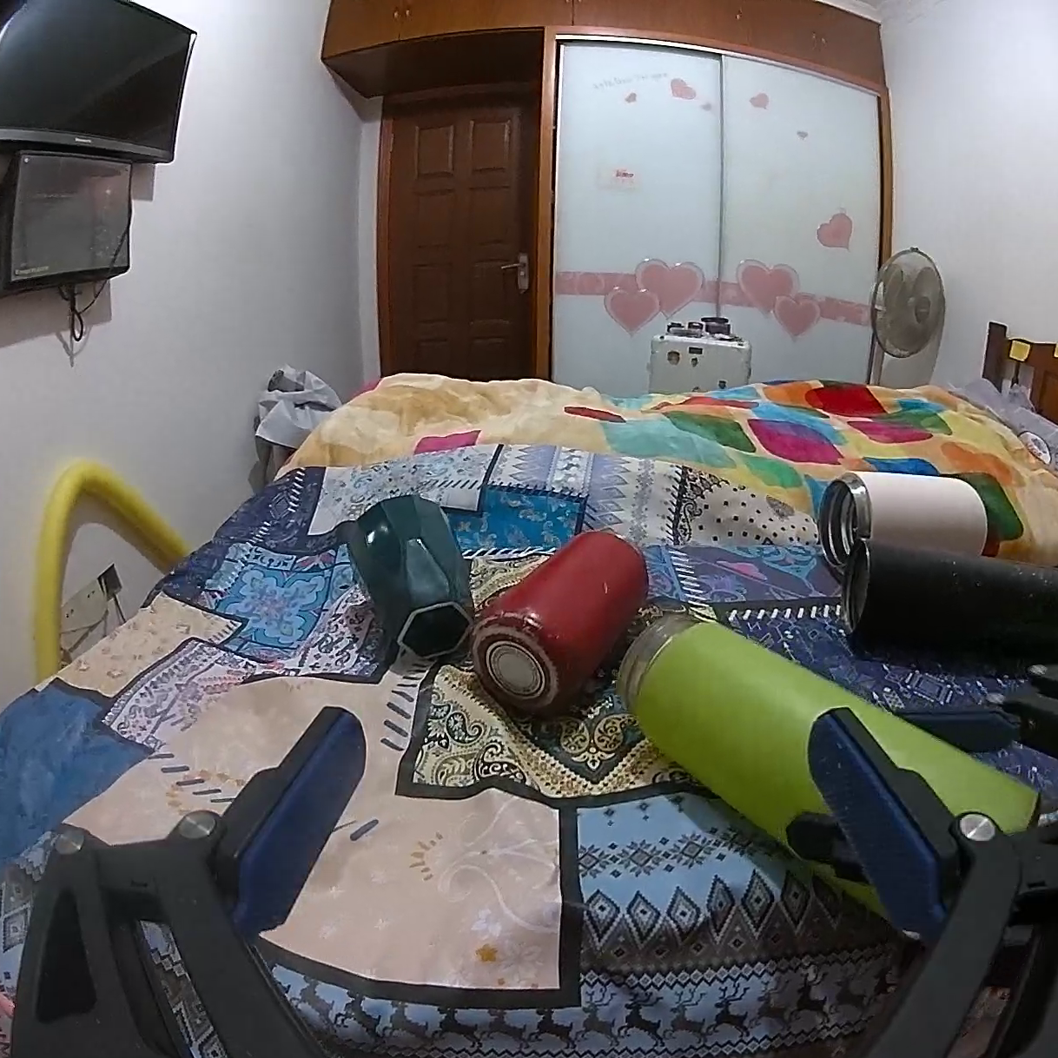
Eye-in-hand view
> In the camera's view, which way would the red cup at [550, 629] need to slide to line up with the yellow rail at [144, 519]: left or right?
Left.
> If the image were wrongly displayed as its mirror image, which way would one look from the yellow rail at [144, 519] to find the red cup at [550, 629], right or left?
Left.
